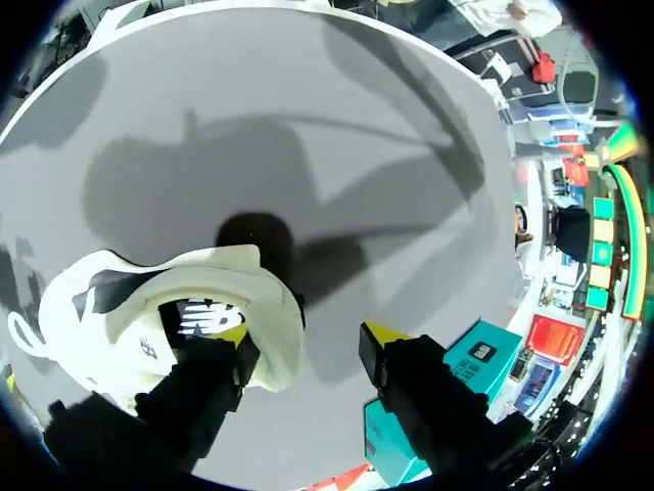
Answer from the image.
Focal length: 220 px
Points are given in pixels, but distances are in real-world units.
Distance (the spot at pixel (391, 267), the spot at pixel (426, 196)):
11.4 centimetres
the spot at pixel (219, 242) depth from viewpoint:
18.2 centimetres
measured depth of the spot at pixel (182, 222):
16.7 centimetres
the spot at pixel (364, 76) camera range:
21.6 centimetres
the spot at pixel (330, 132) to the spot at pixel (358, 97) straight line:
6.9 centimetres
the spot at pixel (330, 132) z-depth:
20.9 centimetres
